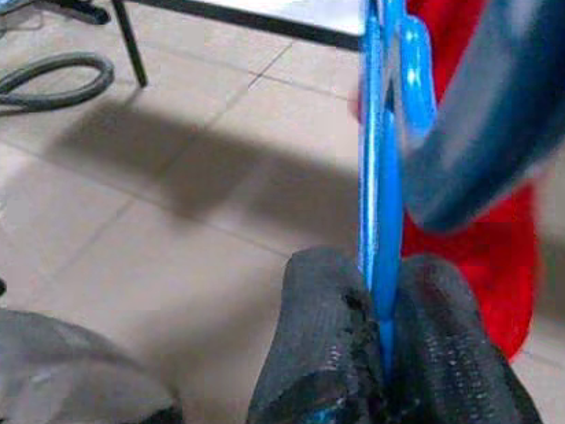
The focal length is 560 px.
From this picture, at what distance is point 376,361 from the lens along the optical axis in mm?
64

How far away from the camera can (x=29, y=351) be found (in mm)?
507

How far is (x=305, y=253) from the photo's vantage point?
85 mm

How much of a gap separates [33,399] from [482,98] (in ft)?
1.80

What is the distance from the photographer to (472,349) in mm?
64

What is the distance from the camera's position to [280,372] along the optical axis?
64 mm

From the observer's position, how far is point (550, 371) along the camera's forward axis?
2.966 feet

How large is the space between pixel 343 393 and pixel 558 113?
35 millimetres

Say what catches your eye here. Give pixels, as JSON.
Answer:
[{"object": "blue hanger", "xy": [377, 174]}]

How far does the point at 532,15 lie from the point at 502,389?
0.127 feet

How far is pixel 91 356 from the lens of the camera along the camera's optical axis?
577 millimetres

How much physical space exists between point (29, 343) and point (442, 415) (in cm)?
52.4

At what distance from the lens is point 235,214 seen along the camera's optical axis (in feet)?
4.12

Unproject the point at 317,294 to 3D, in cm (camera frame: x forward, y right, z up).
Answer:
(7.4, 0.5, -1.1)

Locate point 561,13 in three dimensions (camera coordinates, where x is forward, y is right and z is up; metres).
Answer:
(0.047, 0.024, 0.017)
